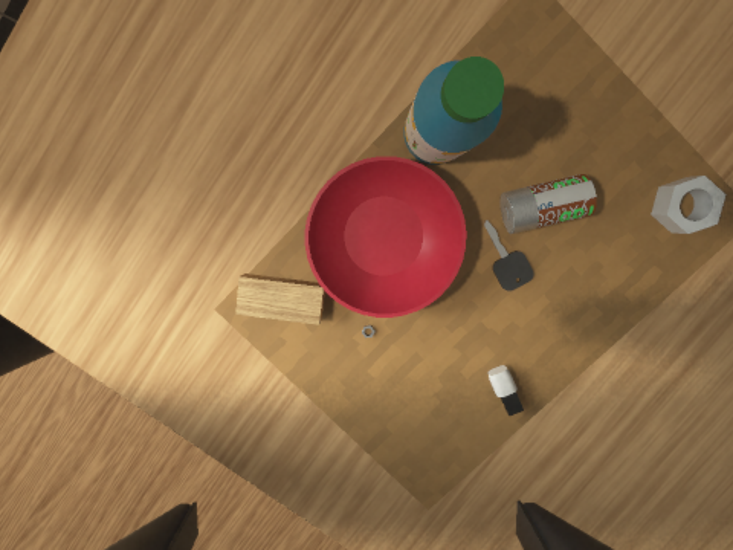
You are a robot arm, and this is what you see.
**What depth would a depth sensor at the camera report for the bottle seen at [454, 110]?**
24.0 cm

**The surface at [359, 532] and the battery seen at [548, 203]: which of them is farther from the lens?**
The surface at [359, 532]

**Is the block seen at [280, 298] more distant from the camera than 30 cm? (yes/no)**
Yes

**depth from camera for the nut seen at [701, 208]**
37.2 cm

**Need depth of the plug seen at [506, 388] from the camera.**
38.7 cm

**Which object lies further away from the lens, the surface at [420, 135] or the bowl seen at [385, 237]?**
The bowl seen at [385, 237]

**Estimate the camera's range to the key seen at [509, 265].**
38.4 cm

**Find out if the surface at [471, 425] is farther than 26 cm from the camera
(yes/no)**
Yes

